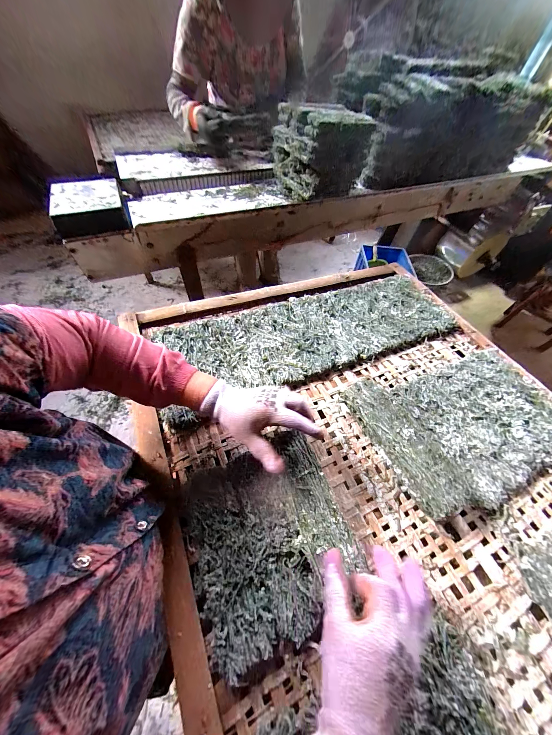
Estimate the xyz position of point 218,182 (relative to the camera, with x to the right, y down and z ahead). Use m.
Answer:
(-0.236, -0.753, 0.982)

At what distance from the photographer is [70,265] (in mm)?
1999

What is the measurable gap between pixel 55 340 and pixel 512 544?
638 mm

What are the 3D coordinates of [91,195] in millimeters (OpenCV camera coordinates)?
(-616, -575, 807)

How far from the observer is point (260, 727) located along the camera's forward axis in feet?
0.823

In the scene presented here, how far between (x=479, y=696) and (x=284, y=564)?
0.227 meters

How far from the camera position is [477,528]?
1.148ft

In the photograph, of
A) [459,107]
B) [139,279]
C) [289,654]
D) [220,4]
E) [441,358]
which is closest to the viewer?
[289,654]

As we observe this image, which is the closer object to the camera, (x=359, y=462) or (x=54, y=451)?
(x=54, y=451)

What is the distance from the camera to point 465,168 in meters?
1.026

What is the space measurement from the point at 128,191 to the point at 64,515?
115.0 centimetres

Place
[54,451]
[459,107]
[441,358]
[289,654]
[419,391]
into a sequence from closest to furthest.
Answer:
[54,451]
[289,654]
[419,391]
[441,358]
[459,107]

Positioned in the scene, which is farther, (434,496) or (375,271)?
(375,271)

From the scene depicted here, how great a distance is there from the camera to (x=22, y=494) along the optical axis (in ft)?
0.557

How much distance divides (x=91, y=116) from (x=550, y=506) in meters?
3.042

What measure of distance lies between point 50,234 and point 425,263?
3.227 meters

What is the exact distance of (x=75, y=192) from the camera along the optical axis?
2.686 feet

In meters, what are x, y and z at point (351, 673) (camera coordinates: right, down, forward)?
(0.061, 0.250, 0.196)

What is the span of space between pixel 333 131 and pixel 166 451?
2.896 ft

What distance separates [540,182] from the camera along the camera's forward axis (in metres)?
1.486

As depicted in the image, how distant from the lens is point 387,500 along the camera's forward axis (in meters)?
0.366

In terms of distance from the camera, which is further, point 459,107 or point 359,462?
point 459,107

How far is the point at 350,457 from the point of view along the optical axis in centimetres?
40.1
